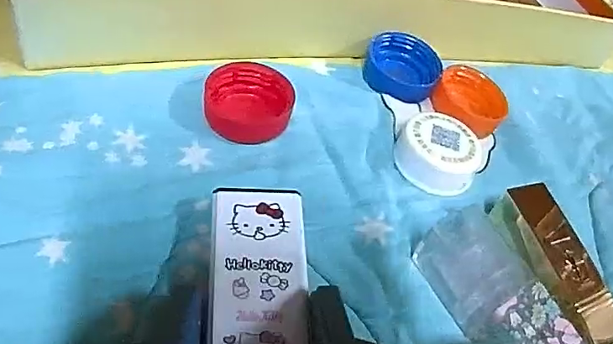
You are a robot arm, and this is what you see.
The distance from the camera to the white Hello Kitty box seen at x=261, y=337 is 4.4 inches.
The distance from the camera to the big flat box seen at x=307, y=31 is 7.6 inches.
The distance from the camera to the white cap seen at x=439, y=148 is 6.4 inches.
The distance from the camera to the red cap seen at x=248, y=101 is 6.8 inches.
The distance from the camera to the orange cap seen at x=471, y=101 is 7.5 inches.
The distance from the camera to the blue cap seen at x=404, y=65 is 7.8 inches.
